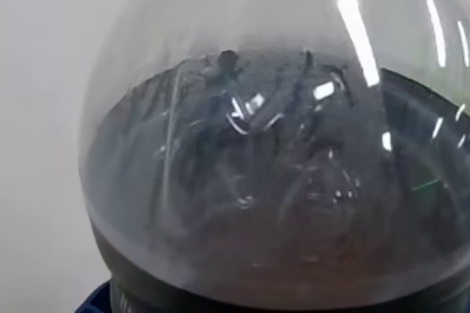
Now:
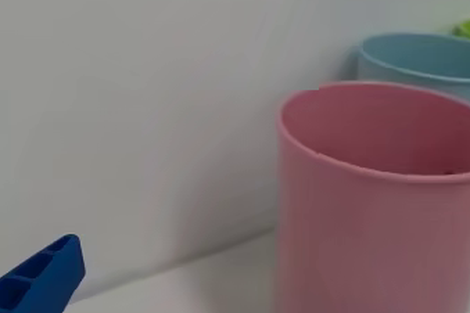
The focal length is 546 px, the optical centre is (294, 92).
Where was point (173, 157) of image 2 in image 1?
out of view
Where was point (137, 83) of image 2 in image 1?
out of view
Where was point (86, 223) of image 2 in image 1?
out of view
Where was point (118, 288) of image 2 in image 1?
out of view
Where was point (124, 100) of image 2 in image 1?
out of view
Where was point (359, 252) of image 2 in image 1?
out of view
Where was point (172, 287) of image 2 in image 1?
out of view
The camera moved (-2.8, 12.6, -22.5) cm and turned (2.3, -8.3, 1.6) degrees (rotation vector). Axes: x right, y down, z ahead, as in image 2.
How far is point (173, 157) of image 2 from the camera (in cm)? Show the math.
In image 1: out of view, so can't triangulate
Depth ≈ 52.4 cm
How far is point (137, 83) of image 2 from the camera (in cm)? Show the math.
In image 1: out of view, so can't triangulate
Depth ≈ 48.0 cm
